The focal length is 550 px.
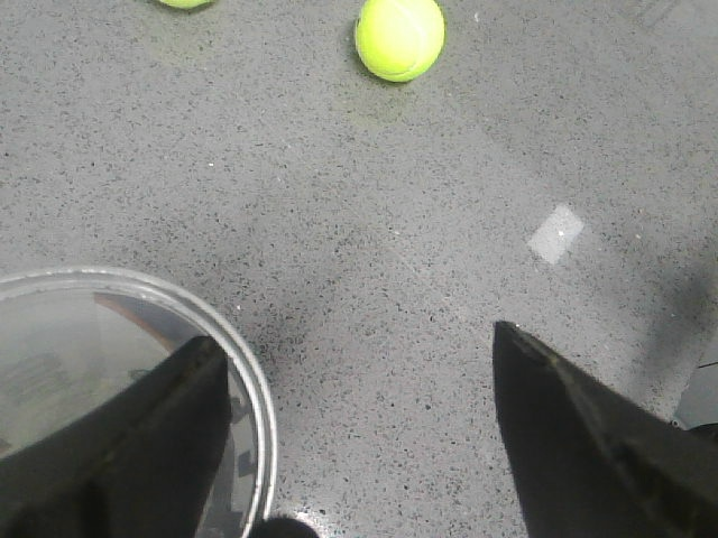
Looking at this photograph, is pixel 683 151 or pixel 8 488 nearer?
pixel 8 488

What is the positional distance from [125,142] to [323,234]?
5.37 inches

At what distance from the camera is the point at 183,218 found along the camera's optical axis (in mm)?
338

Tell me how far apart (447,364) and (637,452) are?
28.6 centimetres

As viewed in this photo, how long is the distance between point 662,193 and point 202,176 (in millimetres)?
378

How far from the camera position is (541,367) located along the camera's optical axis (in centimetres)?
9.7

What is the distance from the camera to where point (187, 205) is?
34.2 centimetres

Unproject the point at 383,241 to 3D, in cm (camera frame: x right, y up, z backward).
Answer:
(1.6, 0.2, -37.3)

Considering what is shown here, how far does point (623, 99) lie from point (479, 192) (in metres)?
0.199

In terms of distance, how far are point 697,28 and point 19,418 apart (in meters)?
0.689

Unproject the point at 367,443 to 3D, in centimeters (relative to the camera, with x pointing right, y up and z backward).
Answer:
(0.4, -11.5, -31.8)

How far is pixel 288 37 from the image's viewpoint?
1.369 ft

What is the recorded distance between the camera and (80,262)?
31.0cm

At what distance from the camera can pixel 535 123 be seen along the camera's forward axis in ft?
1.509

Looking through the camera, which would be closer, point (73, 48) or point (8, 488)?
point (8, 488)

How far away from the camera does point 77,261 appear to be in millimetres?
310

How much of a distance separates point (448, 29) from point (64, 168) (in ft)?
1.050

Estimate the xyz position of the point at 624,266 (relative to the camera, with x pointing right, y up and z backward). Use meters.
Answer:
(0.204, -0.017, -0.428)

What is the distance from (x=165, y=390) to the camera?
0.293 ft

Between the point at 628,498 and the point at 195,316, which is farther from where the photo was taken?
the point at 195,316

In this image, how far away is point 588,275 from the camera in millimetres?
414

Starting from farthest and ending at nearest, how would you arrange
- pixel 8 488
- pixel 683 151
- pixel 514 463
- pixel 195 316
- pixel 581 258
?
pixel 683 151 > pixel 581 258 > pixel 195 316 > pixel 514 463 > pixel 8 488

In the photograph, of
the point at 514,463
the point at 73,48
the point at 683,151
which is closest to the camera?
the point at 514,463
